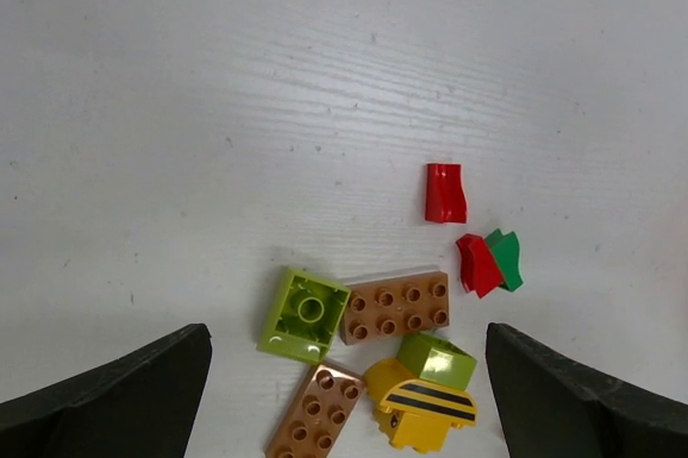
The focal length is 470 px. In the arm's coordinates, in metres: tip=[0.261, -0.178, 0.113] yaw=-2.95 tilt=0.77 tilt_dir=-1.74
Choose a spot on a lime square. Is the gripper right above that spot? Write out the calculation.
Lime square: pixel (304, 313)
Where the gripper would land: (293, 287)
Error right in the image ≈ 0.006 m
Error up in the image ≈ -0.013 m
Image right, in the arm's axes = (cos(yaw), sin(yaw)) = (cos(-2.95), sin(-2.95)) = (-0.982, -0.190)
Image up, in the arm's axes = (-sin(yaw), cos(yaw)) = (0.190, -0.982)
Move = error right · image right + error up · image up = 0.006 · (-0.982, -0.190) + (-0.013) · (0.190, -0.982) = (-0.008, 0.012) m
Target = tip + move = (0.261, -0.178) + (-0.008, 0.012) = (0.253, -0.166) m
Length of the move = √((-0.008)² + 0.012²) = 0.014 m
Lined up (within 0.02 m)? 0.014 < 0.02, so yes
